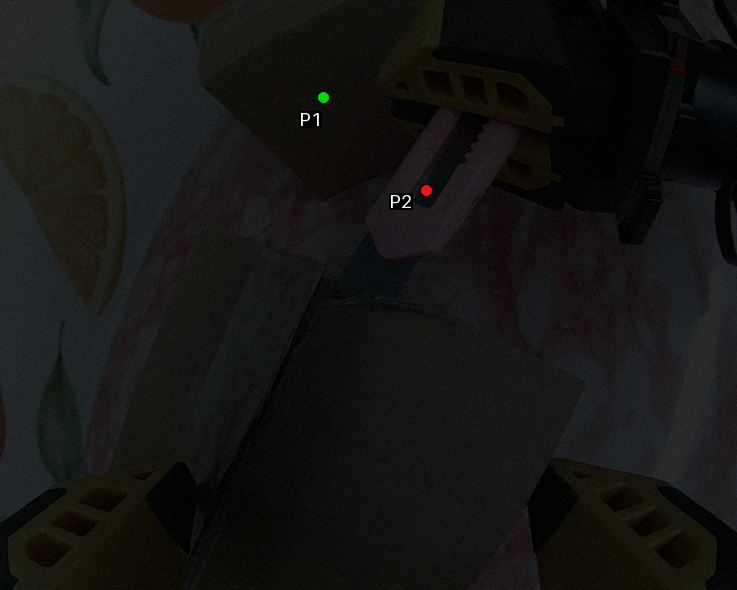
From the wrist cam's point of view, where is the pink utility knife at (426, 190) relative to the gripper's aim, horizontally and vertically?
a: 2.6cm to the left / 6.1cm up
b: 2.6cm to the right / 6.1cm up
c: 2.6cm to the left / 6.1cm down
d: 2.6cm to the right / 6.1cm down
b
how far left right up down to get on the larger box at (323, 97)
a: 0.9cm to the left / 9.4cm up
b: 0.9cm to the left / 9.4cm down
a
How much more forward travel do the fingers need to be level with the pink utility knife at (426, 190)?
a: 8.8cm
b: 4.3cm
b
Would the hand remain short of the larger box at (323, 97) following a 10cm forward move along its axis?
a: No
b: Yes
b
